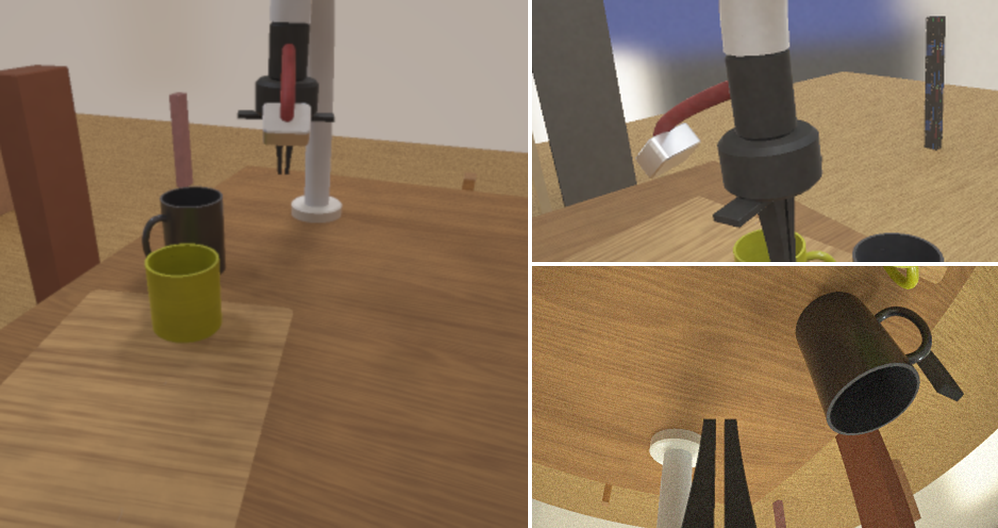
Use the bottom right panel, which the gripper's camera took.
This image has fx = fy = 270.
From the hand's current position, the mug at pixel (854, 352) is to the right.
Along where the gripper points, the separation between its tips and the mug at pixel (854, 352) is 7.2 centimeters.
